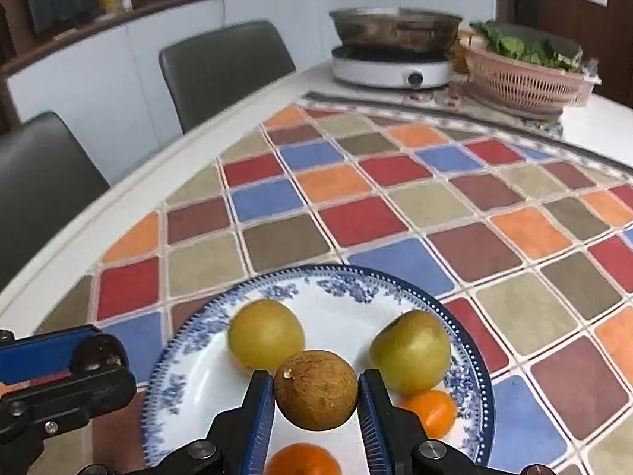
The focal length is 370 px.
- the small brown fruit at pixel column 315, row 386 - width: 27 mm
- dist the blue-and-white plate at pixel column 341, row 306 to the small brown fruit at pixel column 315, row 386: 156 mm
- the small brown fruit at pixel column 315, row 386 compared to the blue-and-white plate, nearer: the small brown fruit
